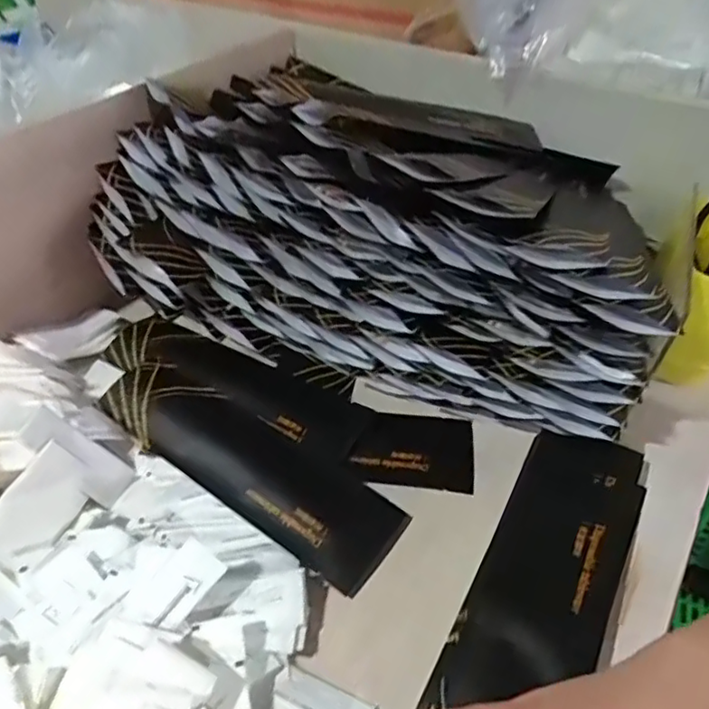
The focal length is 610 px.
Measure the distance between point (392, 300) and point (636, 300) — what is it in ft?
0.62

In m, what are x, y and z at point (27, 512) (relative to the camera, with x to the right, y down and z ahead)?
(-0.231, 0.112, 0.429)

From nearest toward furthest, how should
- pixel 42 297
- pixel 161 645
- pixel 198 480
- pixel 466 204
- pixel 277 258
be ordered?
pixel 161 645 < pixel 466 204 < pixel 198 480 < pixel 277 258 < pixel 42 297

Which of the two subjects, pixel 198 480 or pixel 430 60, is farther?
pixel 430 60

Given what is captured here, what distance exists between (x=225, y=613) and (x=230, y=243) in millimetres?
321

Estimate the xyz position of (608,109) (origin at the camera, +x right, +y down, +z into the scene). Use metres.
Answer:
(0.246, -0.238, 0.589)

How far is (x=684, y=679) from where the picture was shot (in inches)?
11.48

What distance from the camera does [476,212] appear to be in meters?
0.43

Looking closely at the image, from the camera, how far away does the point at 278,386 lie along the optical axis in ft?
1.82

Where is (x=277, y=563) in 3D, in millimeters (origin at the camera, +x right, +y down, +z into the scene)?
(-54, 147, 426)

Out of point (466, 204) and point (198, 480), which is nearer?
point (466, 204)

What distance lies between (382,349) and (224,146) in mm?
235

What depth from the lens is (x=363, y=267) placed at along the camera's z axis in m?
0.52

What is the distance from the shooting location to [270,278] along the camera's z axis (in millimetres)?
553

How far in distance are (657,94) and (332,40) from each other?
0.39 metres

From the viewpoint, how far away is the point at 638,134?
60.6 centimetres

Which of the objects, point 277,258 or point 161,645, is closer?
point 161,645

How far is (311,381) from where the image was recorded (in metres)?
0.57

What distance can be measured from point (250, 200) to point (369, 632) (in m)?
0.37

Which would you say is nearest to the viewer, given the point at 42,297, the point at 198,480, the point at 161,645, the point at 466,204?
the point at 161,645

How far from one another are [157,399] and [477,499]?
0.28 m

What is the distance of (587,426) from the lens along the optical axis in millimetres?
473

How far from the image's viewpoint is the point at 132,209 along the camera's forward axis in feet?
1.96
